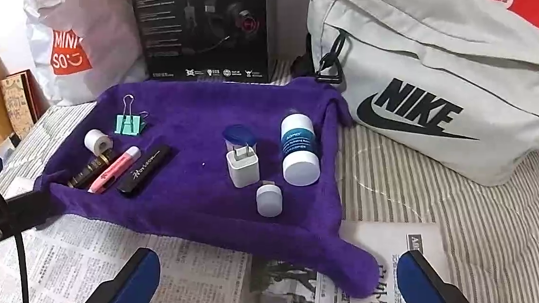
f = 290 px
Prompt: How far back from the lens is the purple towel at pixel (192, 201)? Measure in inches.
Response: About 11.0 inches

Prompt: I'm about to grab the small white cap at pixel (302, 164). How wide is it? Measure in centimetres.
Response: About 3.5 centimetres

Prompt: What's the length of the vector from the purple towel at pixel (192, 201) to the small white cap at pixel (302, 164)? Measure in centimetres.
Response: About 11.4 centimetres

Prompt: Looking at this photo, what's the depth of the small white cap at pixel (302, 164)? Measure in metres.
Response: About 0.270 metres

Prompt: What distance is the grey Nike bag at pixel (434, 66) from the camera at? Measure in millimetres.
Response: About 260 millimetres

